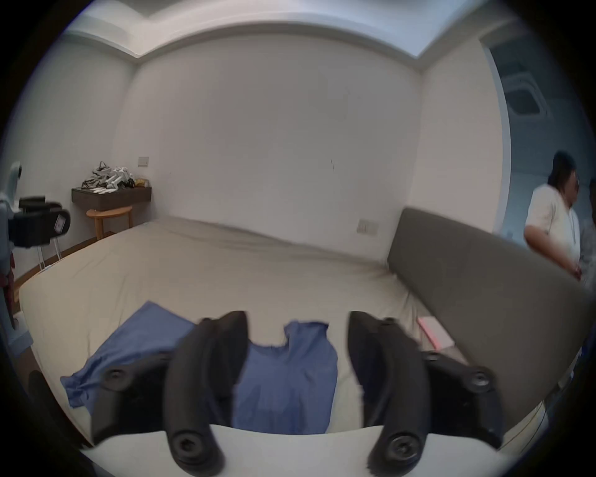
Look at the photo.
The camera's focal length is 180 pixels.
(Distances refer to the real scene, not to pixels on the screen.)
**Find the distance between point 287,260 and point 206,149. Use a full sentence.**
The distance from point 287,260 to point 206,149 is 1.100 metres.

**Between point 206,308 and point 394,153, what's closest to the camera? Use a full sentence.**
Between point 206,308 and point 394,153, the lens is nearest to point 206,308.

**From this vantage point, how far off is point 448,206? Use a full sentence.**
Point 448,206 sits 0.797 metres from the camera.

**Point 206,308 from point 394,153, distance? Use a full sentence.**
The straight-line distance between point 206,308 and point 394,153 is 1.553 metres.

